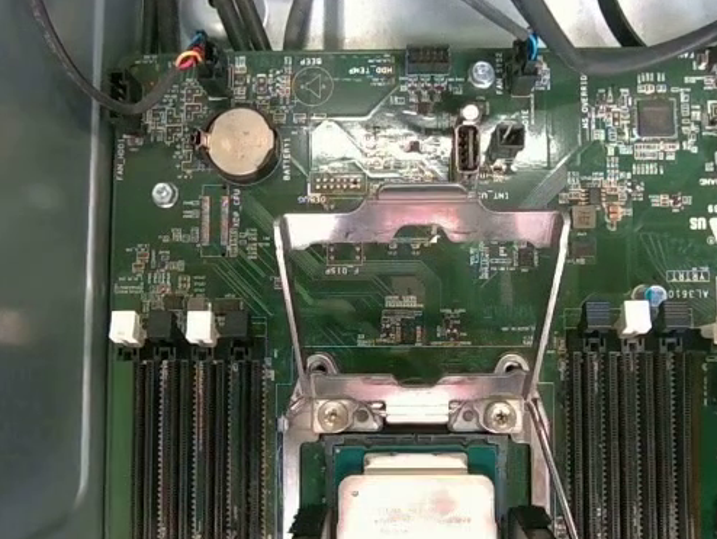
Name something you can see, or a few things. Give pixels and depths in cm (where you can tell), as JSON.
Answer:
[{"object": "cpu cover", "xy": [420, 218]}, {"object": "circuit board", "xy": [623, 169], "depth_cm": 16.7}]

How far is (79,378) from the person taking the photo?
0.528 ft

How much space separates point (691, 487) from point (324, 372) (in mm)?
107

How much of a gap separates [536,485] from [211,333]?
9.9 centimetres

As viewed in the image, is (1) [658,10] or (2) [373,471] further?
(1) [658,10]

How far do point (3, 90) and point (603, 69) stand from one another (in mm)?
151

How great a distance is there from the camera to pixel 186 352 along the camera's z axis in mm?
163

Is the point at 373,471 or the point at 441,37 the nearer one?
the point at 373,471

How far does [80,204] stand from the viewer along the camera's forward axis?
0.542 ft

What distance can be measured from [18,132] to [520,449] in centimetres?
15.1

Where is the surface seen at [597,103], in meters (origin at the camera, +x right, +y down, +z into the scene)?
(0.071, -0.049, 0.170)

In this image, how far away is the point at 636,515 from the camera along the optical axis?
0.500ft

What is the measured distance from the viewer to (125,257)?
0.572 ft

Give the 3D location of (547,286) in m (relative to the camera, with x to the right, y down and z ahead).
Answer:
(0.054, 0.005, 0.163)

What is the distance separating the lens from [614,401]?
0.513ft

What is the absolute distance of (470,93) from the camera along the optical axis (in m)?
0.174

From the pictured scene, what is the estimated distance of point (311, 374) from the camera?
0.540 feet

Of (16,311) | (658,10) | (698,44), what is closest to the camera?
(16,311)
